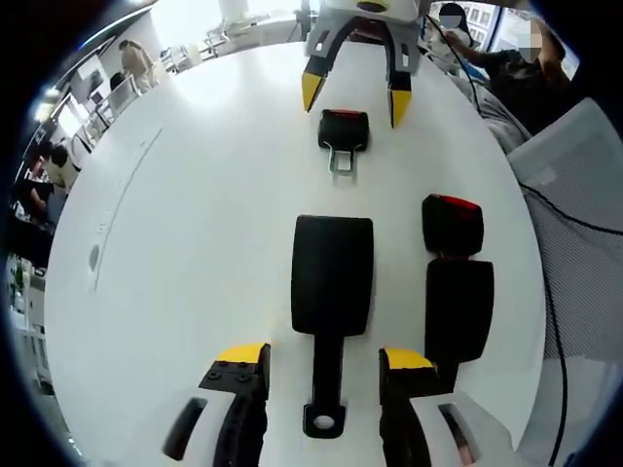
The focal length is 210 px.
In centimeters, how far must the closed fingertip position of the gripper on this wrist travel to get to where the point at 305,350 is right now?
2.2

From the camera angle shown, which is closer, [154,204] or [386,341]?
[386,341]

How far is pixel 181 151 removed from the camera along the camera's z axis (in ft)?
0.65

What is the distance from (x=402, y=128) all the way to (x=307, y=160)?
0.12 meters

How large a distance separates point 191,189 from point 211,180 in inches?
1.00

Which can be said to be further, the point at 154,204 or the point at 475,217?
the point at 154,204

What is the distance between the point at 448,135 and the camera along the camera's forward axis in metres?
0.20

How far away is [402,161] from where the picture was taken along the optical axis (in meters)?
0.18

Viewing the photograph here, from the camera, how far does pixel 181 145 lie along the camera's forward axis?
204mm

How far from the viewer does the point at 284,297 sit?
14.1 cm

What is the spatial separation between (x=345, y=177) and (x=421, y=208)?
7.2 cm

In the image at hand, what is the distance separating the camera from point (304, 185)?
6.72 inches

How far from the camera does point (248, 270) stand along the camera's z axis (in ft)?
0.48

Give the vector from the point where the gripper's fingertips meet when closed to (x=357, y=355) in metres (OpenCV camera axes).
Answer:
(0.022, 0.014, 0.011)

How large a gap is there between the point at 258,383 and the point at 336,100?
0.29 m

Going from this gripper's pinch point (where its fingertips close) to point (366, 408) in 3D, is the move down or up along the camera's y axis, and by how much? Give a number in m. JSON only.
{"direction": "down", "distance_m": 0.055}

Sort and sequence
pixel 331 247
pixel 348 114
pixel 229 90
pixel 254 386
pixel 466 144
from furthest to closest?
1. pixel 229 90
2. pixel 466 144
3. pixel 348 114
4. pixel 331 247
5. pixel 254 386

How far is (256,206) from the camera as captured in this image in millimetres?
165

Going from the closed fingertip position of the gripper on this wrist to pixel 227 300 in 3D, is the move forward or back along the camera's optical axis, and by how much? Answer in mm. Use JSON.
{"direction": "forward", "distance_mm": 25}

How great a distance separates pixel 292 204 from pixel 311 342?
10.7 cm

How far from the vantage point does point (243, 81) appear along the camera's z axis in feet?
0.83

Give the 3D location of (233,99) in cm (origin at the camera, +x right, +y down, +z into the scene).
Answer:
(-13.2, -22.6, 23.1)

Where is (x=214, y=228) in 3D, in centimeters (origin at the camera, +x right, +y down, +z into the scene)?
(-9.1, -1.8, 16.0)

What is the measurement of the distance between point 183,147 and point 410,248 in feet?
0.94

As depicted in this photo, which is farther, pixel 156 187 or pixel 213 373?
pixel 156 187

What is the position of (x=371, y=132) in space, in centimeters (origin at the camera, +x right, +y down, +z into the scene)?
(5.5, -12.6, 19.3)

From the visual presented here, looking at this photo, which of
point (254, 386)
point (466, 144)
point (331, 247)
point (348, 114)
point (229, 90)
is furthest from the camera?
point (229, 90)
